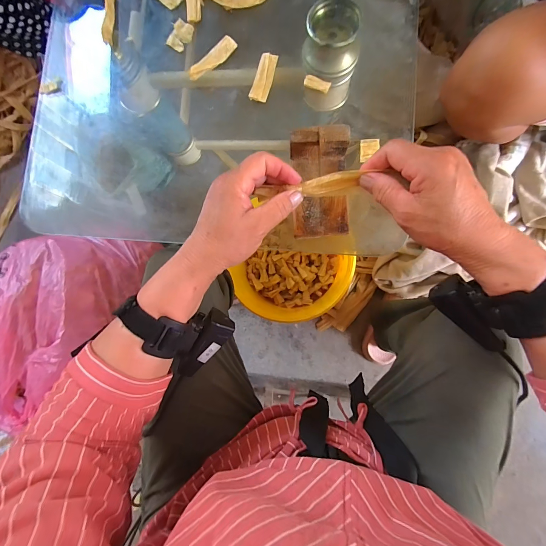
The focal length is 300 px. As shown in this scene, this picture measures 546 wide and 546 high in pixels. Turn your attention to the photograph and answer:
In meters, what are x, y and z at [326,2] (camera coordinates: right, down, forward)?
(0.069, -0.350, 0.371)

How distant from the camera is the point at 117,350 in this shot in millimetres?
252

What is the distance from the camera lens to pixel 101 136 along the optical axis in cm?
49.8

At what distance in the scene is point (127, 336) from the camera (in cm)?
25.4

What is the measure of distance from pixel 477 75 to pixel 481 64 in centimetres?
1.3

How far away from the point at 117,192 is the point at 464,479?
71.5 centimetres

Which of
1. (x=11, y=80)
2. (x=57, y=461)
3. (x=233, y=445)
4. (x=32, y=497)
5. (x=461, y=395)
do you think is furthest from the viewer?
(x=11, y=80)

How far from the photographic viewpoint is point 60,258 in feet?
2.085

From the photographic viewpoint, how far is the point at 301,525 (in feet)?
0.693

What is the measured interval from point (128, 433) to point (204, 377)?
104 millimetres

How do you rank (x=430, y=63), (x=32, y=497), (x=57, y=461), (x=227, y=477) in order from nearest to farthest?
(x=32, y=497) < (x=57, y=461) < (x=227, y=477) < (x=430, y=63)

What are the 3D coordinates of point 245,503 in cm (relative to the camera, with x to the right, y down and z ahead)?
(-2.1, 16.8, 22.4)

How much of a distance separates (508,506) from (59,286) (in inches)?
43.01

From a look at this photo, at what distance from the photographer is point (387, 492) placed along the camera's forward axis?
0.266 metres

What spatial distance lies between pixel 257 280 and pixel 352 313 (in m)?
0.265

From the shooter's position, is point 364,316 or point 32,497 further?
point 364,316

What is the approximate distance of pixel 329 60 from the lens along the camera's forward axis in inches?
15.68

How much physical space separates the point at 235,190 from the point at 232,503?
0.238 m

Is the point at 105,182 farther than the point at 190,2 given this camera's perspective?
Yes

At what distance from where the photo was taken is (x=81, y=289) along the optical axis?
24.42 inches

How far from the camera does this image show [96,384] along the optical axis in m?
0.241

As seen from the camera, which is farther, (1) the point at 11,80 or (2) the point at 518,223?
(1) the point at 11,80

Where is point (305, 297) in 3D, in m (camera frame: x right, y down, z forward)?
(0.077, 0.058, 0.727)
